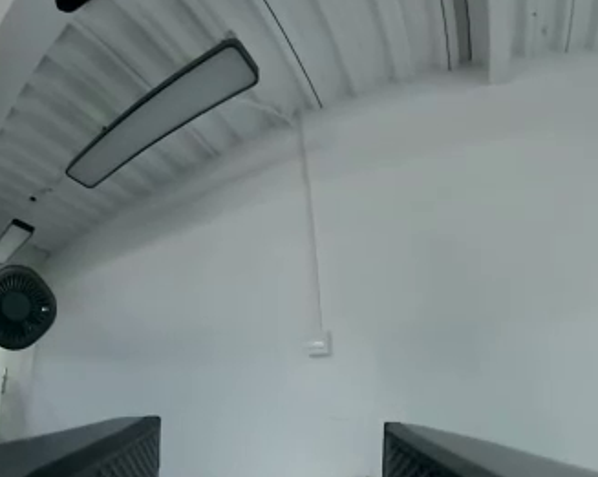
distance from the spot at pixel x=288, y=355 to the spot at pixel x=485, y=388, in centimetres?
Looks like 63.2 centimetres.

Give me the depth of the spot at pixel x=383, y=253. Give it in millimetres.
I'd say 945 millimetres.

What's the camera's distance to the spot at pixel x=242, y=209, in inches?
Somewhere near 52.2 inches.

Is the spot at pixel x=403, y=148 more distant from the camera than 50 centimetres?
Yes

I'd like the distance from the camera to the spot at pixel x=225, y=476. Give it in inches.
Depth: 29.9 inches.

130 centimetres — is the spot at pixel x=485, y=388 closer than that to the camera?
Yes

